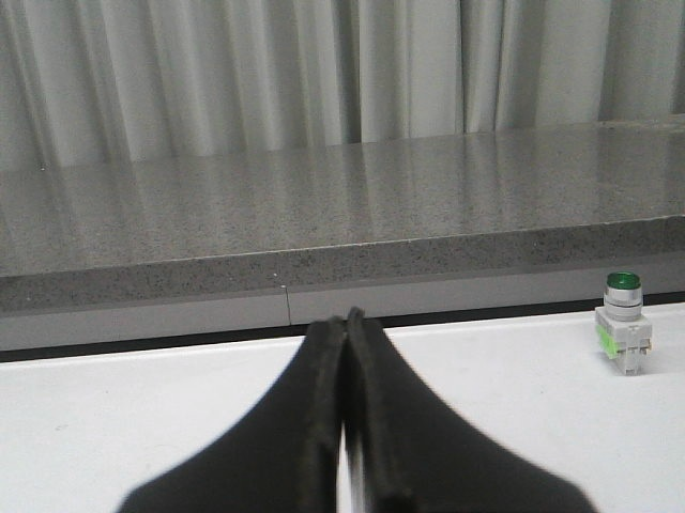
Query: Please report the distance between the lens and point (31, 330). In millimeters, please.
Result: 544 mm
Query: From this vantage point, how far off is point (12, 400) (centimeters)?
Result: 48.3 cm
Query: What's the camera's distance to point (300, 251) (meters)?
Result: 0.516 m
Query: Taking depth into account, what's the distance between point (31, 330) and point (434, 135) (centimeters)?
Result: 83.6 cm
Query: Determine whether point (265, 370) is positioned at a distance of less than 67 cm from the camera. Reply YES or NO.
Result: YES
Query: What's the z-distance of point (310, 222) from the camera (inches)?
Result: 23.6 in
